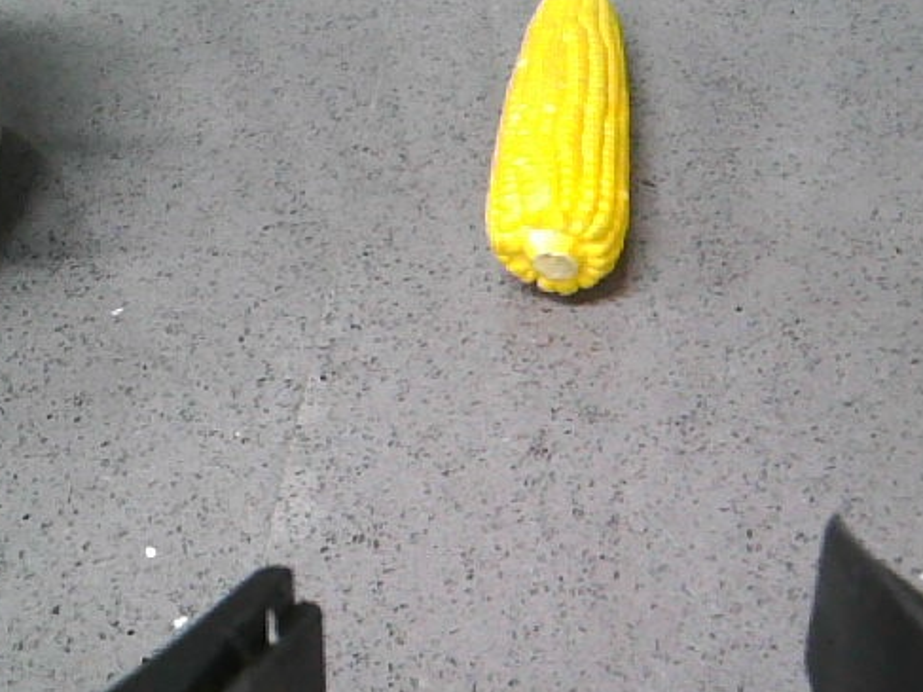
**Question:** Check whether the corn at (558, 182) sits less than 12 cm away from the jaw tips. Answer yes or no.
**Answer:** No

